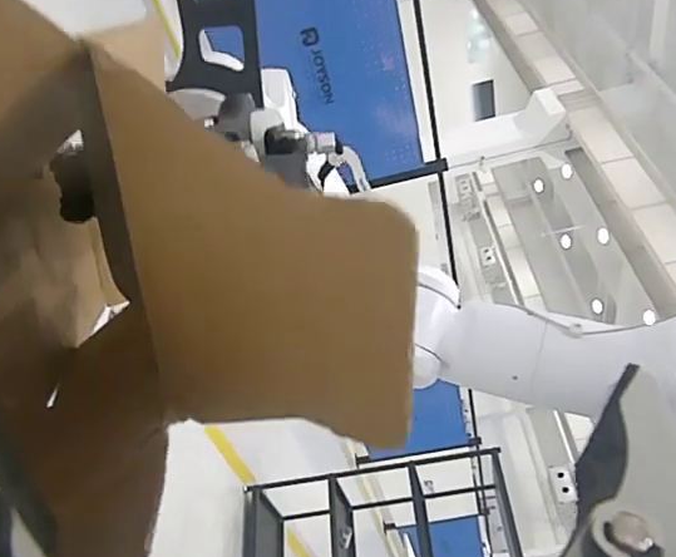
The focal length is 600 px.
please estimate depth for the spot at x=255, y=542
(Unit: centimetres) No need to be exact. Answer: 240 cm
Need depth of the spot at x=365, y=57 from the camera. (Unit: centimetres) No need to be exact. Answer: 311 cm
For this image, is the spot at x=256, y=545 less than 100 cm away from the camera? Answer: no
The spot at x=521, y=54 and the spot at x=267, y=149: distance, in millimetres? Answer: 6616 mm
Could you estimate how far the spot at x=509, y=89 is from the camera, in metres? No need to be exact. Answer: 6.21 m
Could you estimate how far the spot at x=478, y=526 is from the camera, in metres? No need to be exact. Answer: 3.06 m
